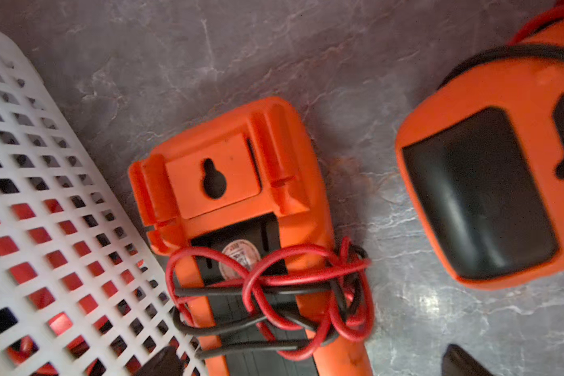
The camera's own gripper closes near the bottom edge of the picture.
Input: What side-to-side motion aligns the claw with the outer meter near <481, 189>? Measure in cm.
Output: right by 6.0 cm
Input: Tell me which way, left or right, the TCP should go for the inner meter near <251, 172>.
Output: left
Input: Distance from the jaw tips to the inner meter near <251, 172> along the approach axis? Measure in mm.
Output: 38 mm
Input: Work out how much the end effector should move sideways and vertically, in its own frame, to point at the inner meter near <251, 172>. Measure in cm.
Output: left by 2.3 cm, up by 5.2 cm
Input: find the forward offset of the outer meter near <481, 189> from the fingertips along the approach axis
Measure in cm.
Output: 2.5 cm
